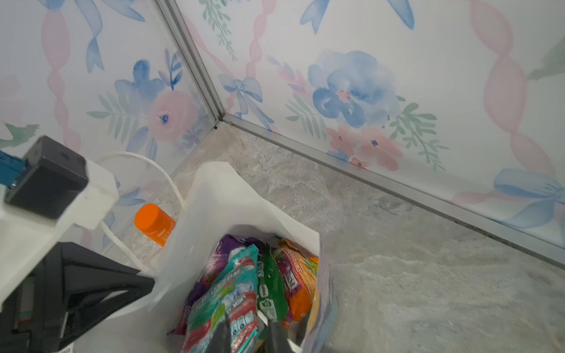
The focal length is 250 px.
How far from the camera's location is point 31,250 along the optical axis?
12.4 centimetres

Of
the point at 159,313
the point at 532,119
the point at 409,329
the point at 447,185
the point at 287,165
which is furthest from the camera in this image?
the point at 287,165

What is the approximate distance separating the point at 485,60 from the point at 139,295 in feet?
1.376

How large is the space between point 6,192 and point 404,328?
1.472 feet

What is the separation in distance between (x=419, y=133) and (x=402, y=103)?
0.055 meters

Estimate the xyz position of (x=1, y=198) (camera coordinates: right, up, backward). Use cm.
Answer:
(-14.9, -1.1, -11.5)

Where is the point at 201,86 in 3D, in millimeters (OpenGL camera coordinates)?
(-221, 226, -670)

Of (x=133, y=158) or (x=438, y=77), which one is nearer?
(x=438, y=77)

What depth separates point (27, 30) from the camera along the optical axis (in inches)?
14.61

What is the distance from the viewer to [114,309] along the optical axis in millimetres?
190

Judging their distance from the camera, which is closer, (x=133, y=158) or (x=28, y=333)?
(x=28, y=333)

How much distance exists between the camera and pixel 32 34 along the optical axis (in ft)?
1.239

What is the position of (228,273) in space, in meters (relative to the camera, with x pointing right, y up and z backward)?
(-0.065, -0.109, -0.288)

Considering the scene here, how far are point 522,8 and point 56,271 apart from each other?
17.37 inches

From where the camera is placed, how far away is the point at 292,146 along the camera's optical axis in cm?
60.4

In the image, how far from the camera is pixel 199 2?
494 mm

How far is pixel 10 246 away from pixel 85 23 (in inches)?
18.81

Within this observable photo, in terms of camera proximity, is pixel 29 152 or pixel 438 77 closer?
pixel 29 152

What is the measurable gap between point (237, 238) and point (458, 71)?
0.328m

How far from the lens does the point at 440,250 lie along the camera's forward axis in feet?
1.379

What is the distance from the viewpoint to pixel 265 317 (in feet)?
0.764

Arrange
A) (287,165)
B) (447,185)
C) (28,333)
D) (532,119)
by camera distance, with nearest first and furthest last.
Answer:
1. (28,333)
2. (532,119)
3. (447,185)
4. (287,165)

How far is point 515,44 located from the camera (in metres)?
0.292
